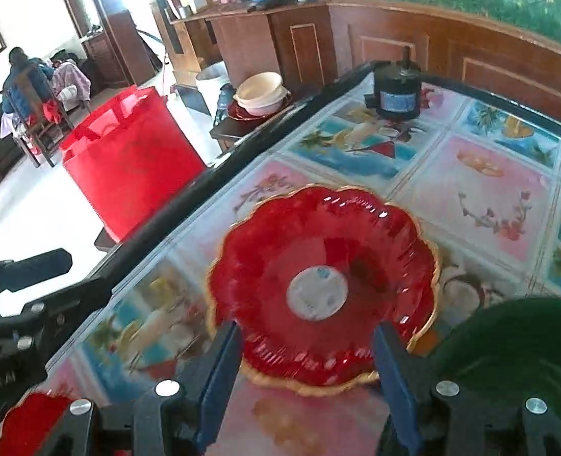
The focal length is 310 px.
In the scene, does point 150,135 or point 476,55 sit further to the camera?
point 476,55

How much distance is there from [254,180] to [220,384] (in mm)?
253

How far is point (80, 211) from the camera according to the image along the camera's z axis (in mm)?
1717

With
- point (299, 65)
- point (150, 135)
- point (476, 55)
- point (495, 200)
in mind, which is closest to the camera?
point (495, 200)

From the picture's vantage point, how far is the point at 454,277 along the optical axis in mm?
204

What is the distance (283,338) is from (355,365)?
59 millimetres

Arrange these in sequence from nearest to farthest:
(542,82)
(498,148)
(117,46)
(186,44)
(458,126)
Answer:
(498,148), (458,126), (542,82), (186,44), (117,46)

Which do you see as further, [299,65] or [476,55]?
[299,65]

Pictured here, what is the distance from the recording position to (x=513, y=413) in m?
0.055

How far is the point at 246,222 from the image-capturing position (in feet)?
0.812

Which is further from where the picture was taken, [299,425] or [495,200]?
[495,200]

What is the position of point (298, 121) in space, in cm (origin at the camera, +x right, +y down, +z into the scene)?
(2.1, -13.1, 37.3)

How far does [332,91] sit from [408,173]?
191 millimetres

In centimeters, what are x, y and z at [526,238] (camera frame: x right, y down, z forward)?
(20.5, 0.6, 20.5)

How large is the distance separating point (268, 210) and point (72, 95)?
3.134 m

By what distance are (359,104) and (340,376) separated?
0.332 meters

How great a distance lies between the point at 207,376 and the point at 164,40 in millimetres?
2281

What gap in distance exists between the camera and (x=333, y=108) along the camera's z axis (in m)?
0.379

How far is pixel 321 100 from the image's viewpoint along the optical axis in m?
0.394

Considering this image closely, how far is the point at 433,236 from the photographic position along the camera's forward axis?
0.755 feet

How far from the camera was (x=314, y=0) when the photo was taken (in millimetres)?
1013

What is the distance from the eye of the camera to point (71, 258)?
7.13 inches

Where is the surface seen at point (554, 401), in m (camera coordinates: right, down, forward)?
(0.176, 0.111, 0.122)
